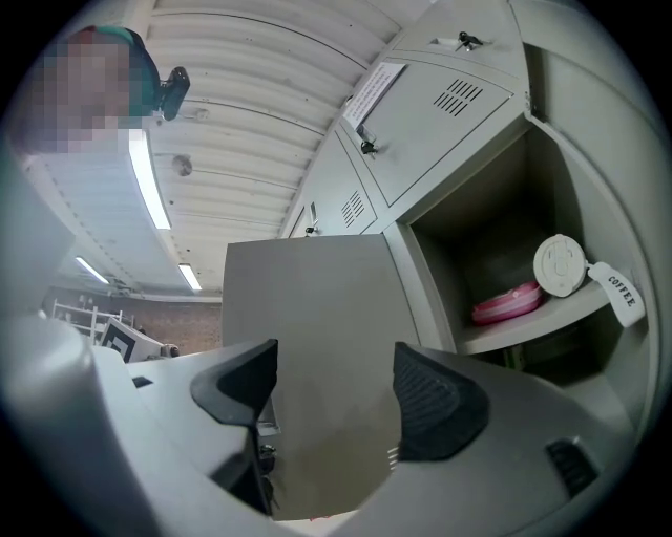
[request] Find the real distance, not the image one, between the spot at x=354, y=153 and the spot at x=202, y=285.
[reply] approx. 5028 mm
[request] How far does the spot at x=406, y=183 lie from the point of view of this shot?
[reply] approx. 228 mm
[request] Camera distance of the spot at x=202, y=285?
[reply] approx. 3598 mm
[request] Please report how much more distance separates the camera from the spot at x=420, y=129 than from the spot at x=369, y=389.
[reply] approx. 43 mm
